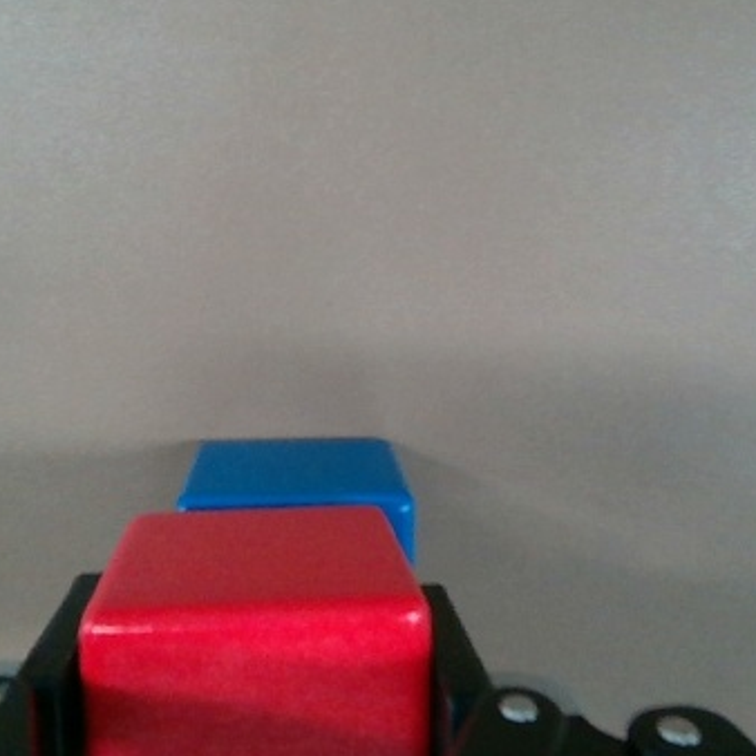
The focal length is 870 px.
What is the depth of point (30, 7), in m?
0.209
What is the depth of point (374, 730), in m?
0.124
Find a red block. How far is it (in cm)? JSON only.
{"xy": [251, 669], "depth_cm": 12.2}
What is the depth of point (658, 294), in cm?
22.3
